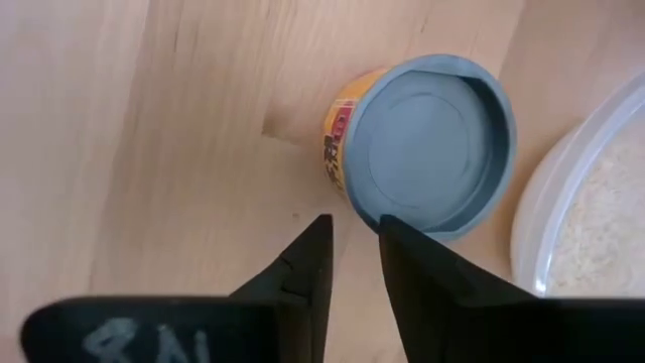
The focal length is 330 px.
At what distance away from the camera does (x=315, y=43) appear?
0.124 metres

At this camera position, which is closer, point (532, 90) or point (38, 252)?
point (38, 252)

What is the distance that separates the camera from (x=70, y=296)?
4.69 inches

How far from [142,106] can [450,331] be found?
4.47 inches

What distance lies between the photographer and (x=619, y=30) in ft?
0.523

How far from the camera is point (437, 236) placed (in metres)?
0.113

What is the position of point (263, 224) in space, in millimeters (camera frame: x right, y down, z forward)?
(-23, 17, 133)

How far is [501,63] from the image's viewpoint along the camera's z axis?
14.6 cm

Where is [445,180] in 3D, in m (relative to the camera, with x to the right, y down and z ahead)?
(0.043, 0.000, 0.113)

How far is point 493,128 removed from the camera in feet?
0.366

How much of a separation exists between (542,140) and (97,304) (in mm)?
187

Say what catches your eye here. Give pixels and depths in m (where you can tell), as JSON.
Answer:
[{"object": "short orange-labelled can", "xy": [428, 141], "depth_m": 0.108}, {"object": "clear bowl", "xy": [595, 222]}]

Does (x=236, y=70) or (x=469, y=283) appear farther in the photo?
(x=236, y=70)

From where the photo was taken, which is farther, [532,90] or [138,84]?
[532,90]

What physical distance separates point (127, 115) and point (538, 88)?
0.176 meters

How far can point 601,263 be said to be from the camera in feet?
0.559

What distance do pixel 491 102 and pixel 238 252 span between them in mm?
107

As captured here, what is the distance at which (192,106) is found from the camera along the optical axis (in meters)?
0.117
